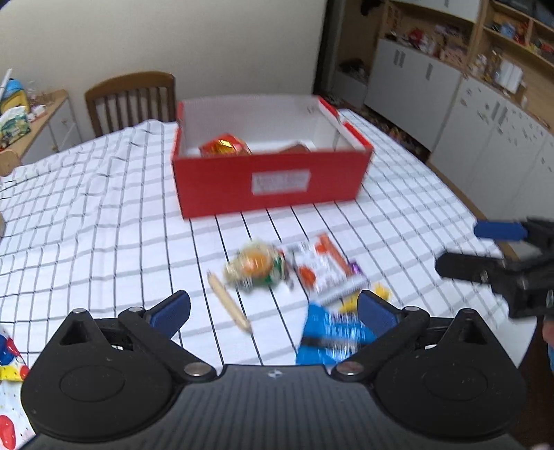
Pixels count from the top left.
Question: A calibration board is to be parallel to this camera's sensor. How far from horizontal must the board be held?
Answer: 43 degrees

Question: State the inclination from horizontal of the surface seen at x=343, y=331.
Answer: 17 degrees

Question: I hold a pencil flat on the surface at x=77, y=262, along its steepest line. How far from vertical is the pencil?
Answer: 90 degrees

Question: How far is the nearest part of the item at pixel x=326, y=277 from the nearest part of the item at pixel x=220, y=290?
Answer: 70 millimeters

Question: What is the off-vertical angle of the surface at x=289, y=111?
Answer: 6 degrees

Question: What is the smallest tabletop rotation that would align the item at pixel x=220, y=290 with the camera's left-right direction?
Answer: 53 degrees

